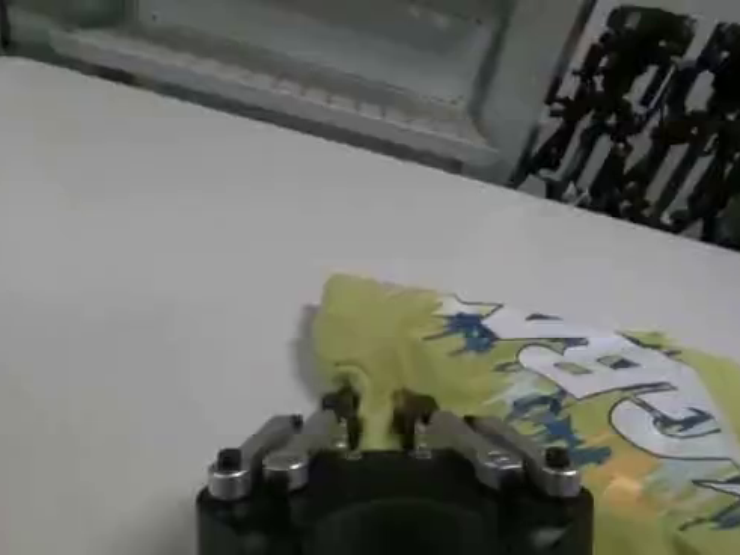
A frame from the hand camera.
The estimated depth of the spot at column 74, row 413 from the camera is 0.187 m.
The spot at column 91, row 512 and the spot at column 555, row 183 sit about 1.212 m from each other.
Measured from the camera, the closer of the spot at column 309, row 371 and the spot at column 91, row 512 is the spot at column 91, row 512.
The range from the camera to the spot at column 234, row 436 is 0.199 m.
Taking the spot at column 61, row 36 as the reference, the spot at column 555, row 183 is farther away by 0.281 m.
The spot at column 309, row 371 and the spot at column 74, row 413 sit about 0.103 m from each other.
